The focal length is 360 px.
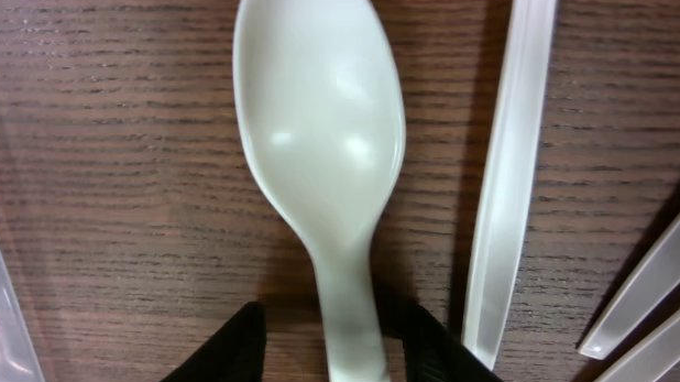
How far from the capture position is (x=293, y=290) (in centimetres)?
9.4

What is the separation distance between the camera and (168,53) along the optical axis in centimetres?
7.5

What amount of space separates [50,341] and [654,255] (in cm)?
16.4

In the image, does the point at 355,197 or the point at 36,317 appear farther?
the point at 36,317

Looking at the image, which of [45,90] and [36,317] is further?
[36,317]

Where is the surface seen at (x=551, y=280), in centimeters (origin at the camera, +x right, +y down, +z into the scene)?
(5.5, 2.3, 9.2)

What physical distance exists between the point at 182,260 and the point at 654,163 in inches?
4.55

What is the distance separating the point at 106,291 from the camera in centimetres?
9.5

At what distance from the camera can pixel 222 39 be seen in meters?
0.074

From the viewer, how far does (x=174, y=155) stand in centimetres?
8.2

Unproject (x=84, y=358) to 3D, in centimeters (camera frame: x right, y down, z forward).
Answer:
(-7.5, 4.9, 10.3)

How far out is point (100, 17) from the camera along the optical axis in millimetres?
73

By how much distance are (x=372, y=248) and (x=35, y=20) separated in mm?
89

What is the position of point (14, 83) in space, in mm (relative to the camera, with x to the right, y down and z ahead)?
(-72, -24, 77)

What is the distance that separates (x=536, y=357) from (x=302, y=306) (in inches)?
2.65

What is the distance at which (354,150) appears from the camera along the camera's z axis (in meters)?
0.074

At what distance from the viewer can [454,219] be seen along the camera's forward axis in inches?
3.41

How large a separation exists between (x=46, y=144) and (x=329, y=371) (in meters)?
0.093

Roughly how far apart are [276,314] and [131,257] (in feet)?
0.134

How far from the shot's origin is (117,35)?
74 mm
